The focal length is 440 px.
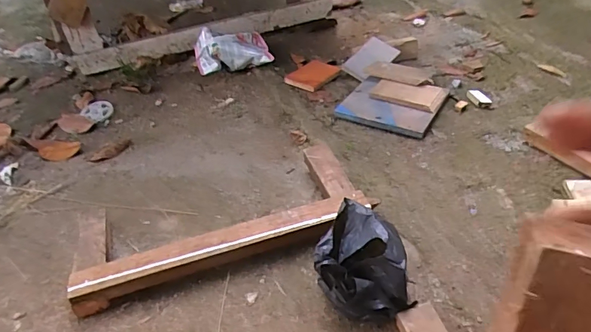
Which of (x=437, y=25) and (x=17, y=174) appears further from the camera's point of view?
(x=437, y=25)

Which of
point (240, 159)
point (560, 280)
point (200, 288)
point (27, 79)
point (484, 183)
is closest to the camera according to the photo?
point (560, 280)

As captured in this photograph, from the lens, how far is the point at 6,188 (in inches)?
43.78

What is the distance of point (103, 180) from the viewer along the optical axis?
1.118 meters

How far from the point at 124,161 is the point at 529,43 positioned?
1313mm

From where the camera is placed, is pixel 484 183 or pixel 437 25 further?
pixel 437 25

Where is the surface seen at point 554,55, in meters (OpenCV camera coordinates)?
(0.804, -0.343, 1.373)

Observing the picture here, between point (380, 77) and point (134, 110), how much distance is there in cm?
75.7

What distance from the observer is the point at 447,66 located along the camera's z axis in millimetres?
1394

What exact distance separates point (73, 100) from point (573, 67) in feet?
5.114

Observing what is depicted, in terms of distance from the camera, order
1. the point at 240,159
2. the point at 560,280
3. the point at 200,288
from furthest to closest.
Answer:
the point at 240,159 > the point at 200,288 > the point at 560,280

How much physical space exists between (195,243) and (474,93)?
870 mm

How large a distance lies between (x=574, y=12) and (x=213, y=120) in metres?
1.321

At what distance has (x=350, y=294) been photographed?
696mm

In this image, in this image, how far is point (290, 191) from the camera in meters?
1.036

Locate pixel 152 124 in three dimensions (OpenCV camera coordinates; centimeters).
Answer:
(-42.7, -12.5, 132.4)

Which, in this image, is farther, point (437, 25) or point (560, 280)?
point (437, 25)

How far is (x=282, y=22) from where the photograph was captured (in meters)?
1.694

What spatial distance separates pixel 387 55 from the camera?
1406 mm

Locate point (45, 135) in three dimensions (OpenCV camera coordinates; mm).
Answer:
(-736, -91, 1300)

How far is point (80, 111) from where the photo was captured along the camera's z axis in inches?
54.33

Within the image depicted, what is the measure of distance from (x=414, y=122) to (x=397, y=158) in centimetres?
12.5

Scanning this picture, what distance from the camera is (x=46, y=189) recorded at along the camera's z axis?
3.632ft
